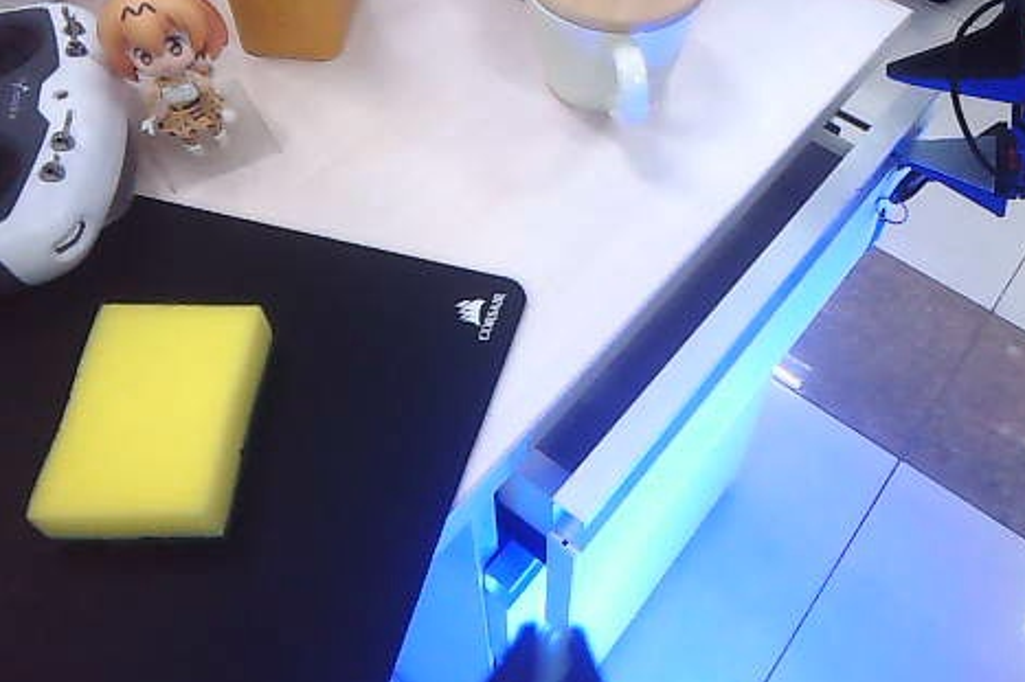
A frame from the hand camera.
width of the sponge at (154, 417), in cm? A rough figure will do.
Around 7 centimeters, I'd say.
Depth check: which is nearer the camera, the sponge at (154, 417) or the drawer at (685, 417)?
The sponge is closest.
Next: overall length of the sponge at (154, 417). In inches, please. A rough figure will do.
Best guess, 4 inches.
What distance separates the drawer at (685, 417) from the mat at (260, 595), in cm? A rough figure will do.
Around 21 centimeters.
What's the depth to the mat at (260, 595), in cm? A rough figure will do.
It's about 40 centimeters away.
